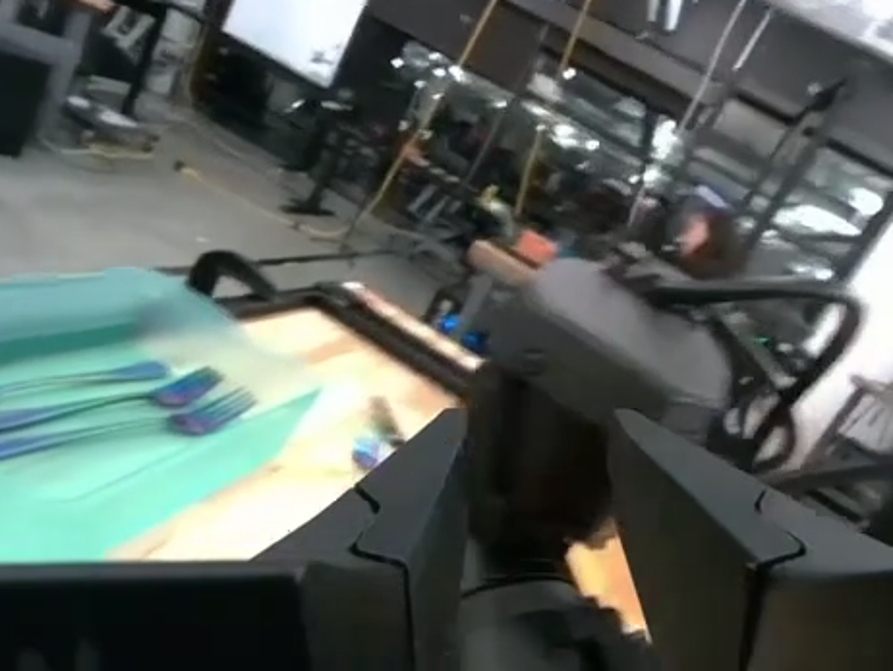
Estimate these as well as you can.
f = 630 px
If you stood in front of the camera looking at it, would the blue fork near (194, 422) be on your left? No.
If this photo were flipped top-to-bottom, on which side of centre would the teal tray near (53, 505) be: right or left? Left.
